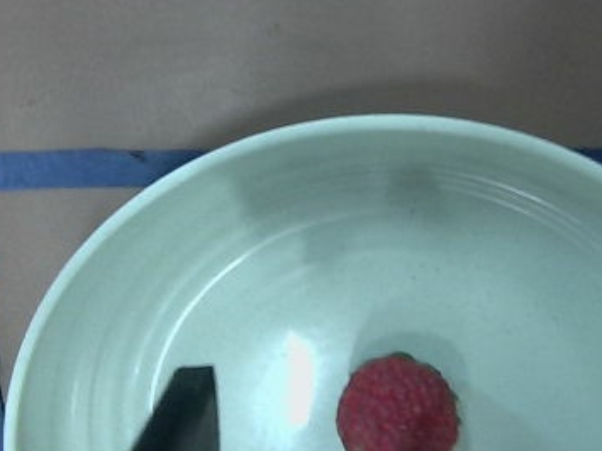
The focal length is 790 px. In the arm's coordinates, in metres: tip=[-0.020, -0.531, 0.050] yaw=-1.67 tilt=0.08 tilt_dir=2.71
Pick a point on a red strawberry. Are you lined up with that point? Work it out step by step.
Red strawberry: at (397, 421)
Spot straight below the gripper: (427, 298)
Gap right in the image ≈ -0.007 m
Gap up in the image ≈ -0.027 m
Image right, in the arm's axes = (cos(yaw), sin(yaw)) = (cos(-1.67), sin(-1.67)) = (-0.099, -0.995)
Image up, in the arm's axes = (-sin(yaw), cos(yaw)) = (0.995, -0.099)
Move = gap right × image right + gap up × image up = -0.007 × (-0.099, -0.995) + (-0.027) × (0.995, -0.099) = (-0.026, 0.010) m
Target = tip + move = (-0.020, -0.531) + (-0.026, 0.010) = (-0.046, -0.521) m
Length of the move = √((-0.026)² + 0.010²) = 0.028 m
Lined up (within 0.02 m)? 0.028 ≥ 0.02, so no
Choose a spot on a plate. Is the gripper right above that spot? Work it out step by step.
Plate: at (314, 250)
Spot straight below the gripper: (427, 298)
Gap right in the image ≈ -0.029 m
Gap up in the image ≈ 0.014 m
Image right, in the arm's axes = (cos(yaw), sin(yaw)) = (cos(-1.67), sin(-1.67)) = (-0.099, -0.995)
Image up, in the arm's axes = (-sin(yaw), cos(yaw)) = (0.995, -0.099)
Move = gap right × image right + gap up × image up = -0.029 × (-0.099, -0.995) + 0.014 × (0.995, -0.099) = (0.017, 0.027) m
Target = tip + move = (-0.020, -0.531) + (0.017, 0.027) = (-0.003, -0.504) m
Length of the move = √(0.017² + 0.027²) = 0.032 m
Lined up (within 0.02 m)? 0.032 ≥ 0.02, so no
